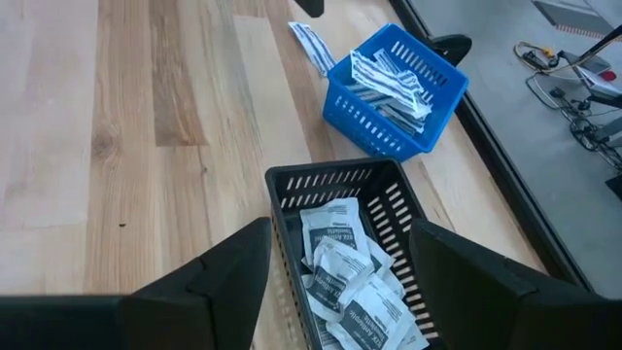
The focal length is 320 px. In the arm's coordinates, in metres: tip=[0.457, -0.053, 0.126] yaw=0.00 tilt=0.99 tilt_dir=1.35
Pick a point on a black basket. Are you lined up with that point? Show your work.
Black basket: at (367, 179)
Where the gripper would land if lowered straight down: (263, 307)
Error right in the image: about 0.071 m
Error up in the image: about 0.097 m
Image right, in the arm's axes = (cos(yaw), sin(yaw)) = (cos(0.00), sin(0.00)) = (1.000, 0.000)
Image up, in the arm's axes = (-sin(yaw), cos(yaw)) = (0.000, 1.000)
Move = error right * image right + error up * image up = 0.071 * (1.000, 0.000) + 0.097 * (0.000, 1.000) = (0.071, 0.097) m
Goal = tip + move = (0.457, -0.053) + (0.071, 0.097) = (0.528, 0.044) m
Distance to move = sqrt(0.071^2 + 0.097^2) = 0.120 m
Lined up (within 0.02 m)? 0.120 >= 0.02, so no
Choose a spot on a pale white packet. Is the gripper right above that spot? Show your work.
Pale white packet: at (344, 267)
Where the gripper would land if lowered straight down: (263, 307)
Error right in the image: about 0.051 m
Error up in the image: about 0.025 m
Image right, in the arm's axes = (cos(yaw), sin(yaw)) = (cos(0.00), sin(0.00)) = (1.000, 0.000)
Image up, in the arm's axes = (-sin(yaw), cos(yaw)) = (0.000, 1.000)
Move = error right * image right + error up * image up = 0.051 * (1.000, 0.000) + 0.025 * (0.000, 1.000) = (0.051, 0.025) m
Goal = tip + move = (0.457, -0.053) + (0.051, 0.025) = (0.508, -0.028) m
Distance to move = sqrt(0.051^2 + 0.025^2) = 0.057 m
Lined up (within 0.02 m)? 0.057 >= 0.02, so no
